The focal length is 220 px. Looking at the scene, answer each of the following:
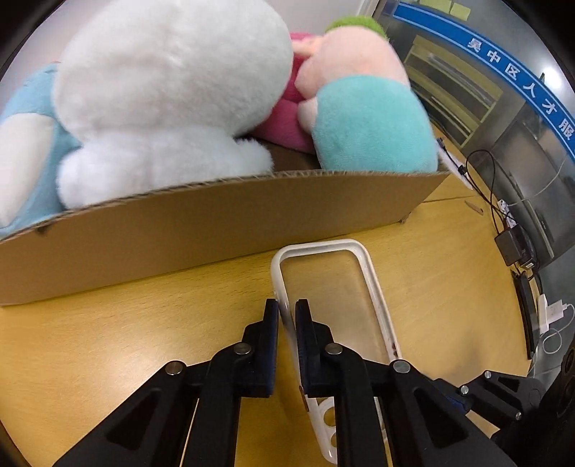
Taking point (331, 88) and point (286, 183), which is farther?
point (331, 88)

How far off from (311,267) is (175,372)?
0.12 metres

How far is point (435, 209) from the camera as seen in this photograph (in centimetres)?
24.7

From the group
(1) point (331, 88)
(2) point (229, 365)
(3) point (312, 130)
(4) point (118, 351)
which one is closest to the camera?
(2) point (229, 365)

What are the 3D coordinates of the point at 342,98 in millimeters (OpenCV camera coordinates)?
(39, -99, 119)

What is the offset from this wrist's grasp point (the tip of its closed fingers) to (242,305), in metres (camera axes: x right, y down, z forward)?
(-0.026, 0.002, 0.002)

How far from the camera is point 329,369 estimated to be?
0.230ft

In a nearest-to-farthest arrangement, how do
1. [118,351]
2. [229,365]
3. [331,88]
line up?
1. [229,365]
2. [118,351]
3. [331,88]

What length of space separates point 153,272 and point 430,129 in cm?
20.6

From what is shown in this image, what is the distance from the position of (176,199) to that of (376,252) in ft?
0.54

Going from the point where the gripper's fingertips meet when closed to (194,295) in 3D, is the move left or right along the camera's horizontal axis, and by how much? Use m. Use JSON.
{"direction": "left", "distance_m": 0.056}

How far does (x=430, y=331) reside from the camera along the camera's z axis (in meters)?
0.15

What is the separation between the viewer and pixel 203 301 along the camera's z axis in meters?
0.13

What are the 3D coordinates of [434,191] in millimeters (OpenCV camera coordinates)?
(230, -85, 272)

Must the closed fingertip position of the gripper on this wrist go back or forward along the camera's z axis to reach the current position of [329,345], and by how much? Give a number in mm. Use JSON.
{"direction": "back", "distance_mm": 52}

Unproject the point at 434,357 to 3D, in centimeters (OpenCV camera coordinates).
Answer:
(13.2, 9.7, 14.2)

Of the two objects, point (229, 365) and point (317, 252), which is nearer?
point (229, 365)

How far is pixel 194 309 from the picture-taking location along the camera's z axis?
0.12 meters

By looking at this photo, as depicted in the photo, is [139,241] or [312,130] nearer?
[139,241]

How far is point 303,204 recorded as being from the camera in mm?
105

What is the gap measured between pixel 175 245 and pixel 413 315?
0.18 m

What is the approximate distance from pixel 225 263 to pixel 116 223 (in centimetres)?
8.5

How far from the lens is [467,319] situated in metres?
0.17

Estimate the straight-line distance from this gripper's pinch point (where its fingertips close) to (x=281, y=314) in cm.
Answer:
0.8

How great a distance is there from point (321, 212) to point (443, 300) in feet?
0.54

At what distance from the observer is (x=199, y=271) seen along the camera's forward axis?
136mm

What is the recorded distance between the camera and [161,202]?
0.218ft
